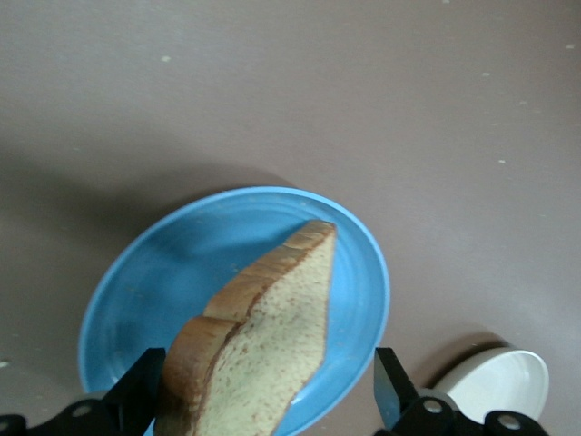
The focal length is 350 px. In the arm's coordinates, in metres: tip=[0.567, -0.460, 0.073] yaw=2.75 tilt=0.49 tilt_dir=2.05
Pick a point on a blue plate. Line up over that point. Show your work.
Blue plate: pixel (162, 281)
Where the gripper would land: (265, 344)
Offset right in the image ~ -0.043 m
Offset up in the image ~ 0.009 m
Image right, in the arm's axes = (cos(yaw), sin(yaw)) = (cos(2.75), sin(2.75)) = (-0.924, 0.382)
Image up, in the arm's axes = (-sin(yaw), cos(yaw)) = (-0.382, -0.924)
Move = offset right * image right + offset up * image up = -0.043 * (-0.924, 0.382) + 0.009 * (-0.382, -0.924) = (0.036, -0.025) m
Target = tip + move = (0.567, -0.460) + (0.036, -0.025) = (0.603, -0.485) m
Distance to move = sqrt(0.036**2 + (-0.025)**2) = 0.044 m
Lined up before the move (within 0.02 m)? 0.044 >= 0.02, so no
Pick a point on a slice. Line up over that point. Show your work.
Slice: pixel (241, 359)
Where the gripper would land: (265, 344)
Offset right in the image ~ -0.015 m
Offset up in the image ~ 0.007 m, ignoring height (the point only appears below the landing spot because of the viewpoint)
Image right, in the arm's axes = (cos(yaw), sin(yaw)) = (cos(2.75), sin(2.75)) = (-0.924, 0.382)
Image up, in the arm's axes = (-sin(yaw), cos(yaw)) = (-0.382, -0.924)
Move = offset right * image right + offset up * image up = -0.015 * (-0.924, 0.382) + 0.007 * (-0.382, -0.924) = (0.011, -0.012) m
Target = tip + move = (0.567, -0.460) + (0.011, -0.012) = (0.578, -0.472) m
Distance to move = sqrt(0.011**2 + (-0.012)**2) = 0.016 m
Lined up before the move (within 0.02 m)? 0.016 < 0.02, so yes
